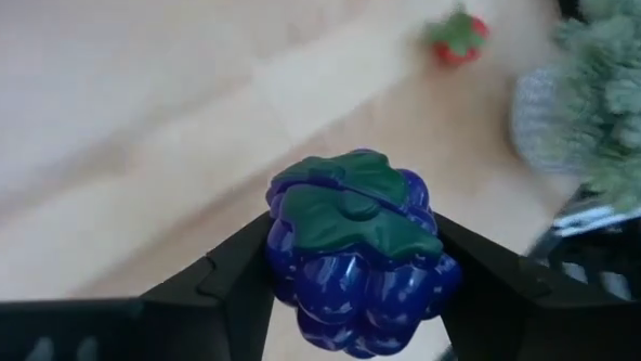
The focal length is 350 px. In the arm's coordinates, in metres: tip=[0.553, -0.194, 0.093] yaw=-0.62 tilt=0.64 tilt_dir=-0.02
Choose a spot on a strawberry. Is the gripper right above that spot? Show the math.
Strawberry: at (457, 36)
Where the gripper would land: (252, 205)
Offset right in the picture: about 0.133 m
Offset up in the picture: about 0.107 m
Picture right, in the arm's axes = (cos(yaw), sin(yaw)) = (cos(-0.62), sin(-0.62)) = (0.814, -0.581)
Picture up, in the arm's axes = (-sin(yaw), cos(yaw)) = (0.581, 0.814)
Move = offset right * picture right + offset up * picture up = 0.133 * (0.814, -0.581) + 0.107 * (0.581, 0.814) = (0.170, 0.010) m
Goal = tip + move = (0.553, -0.194) + (0.170, 0.010) = (0.723, -0.184) m
Distance to move = sqrt(0.170^2 + 0.010^2) = 0.170 m
Lined up (within 0.02 m)? 0.170 >= 0.02, so no
